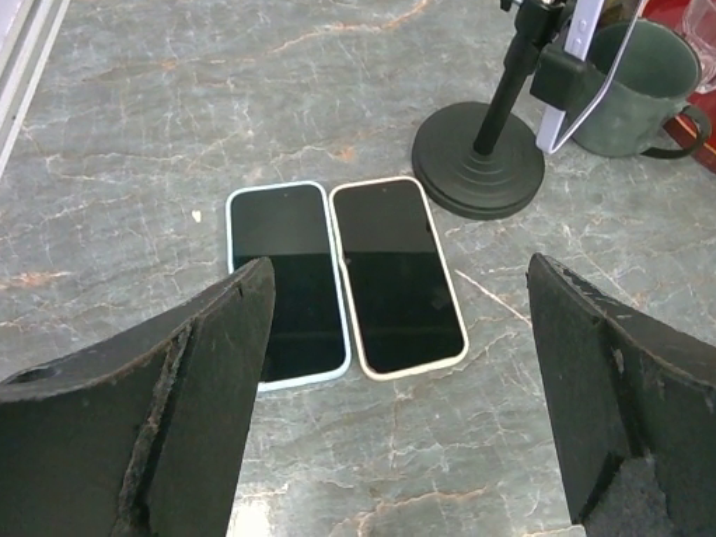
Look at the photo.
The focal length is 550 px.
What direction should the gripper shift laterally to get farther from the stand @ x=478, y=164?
Left.
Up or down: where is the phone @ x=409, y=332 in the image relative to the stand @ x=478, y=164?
Down.
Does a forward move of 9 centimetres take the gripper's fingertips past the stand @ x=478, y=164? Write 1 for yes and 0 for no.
0
